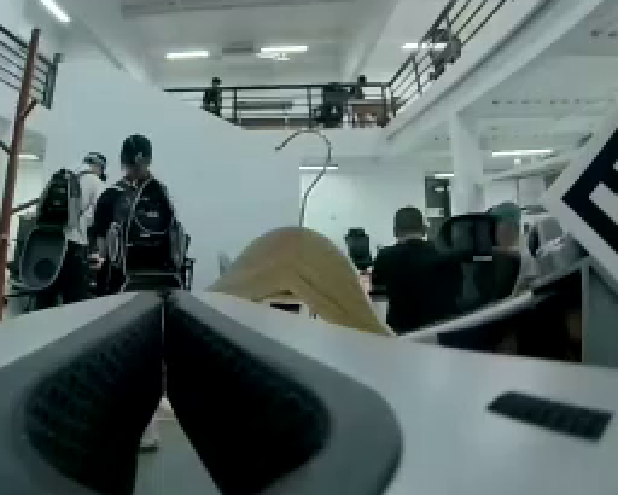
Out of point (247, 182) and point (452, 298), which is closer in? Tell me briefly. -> That would be point (452, 298).
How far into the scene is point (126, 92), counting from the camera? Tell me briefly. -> About 4.86 m.
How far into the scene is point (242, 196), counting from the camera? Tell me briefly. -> The camera is 5.16 m from point (242, 196).
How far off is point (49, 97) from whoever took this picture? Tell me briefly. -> It's roughly 4.76 m from the lens.
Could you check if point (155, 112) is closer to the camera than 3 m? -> no
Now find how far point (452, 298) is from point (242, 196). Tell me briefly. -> It comes to 3.64 m.
